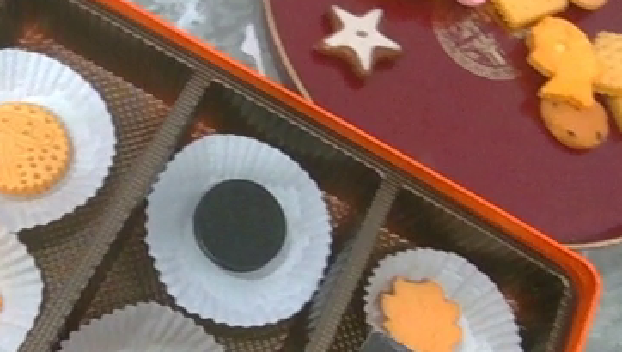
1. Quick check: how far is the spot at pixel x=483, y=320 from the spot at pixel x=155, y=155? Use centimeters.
18.2
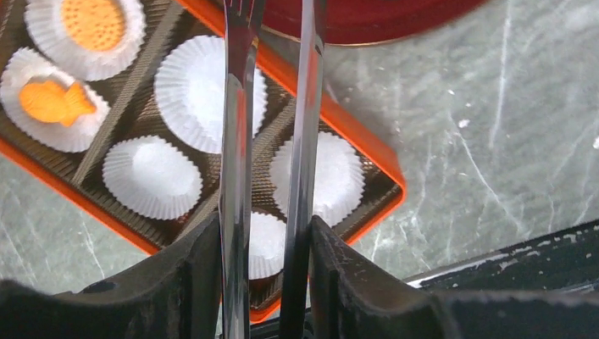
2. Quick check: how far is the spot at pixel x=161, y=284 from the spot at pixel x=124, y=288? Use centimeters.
0.7
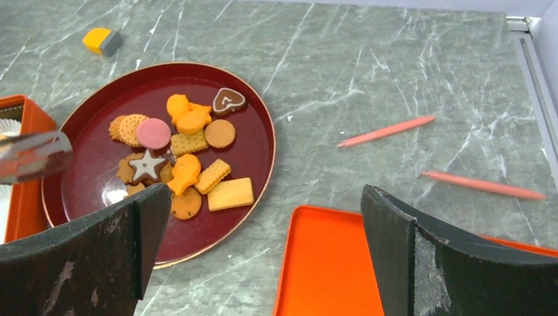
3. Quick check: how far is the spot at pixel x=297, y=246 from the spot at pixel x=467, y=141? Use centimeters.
26.9
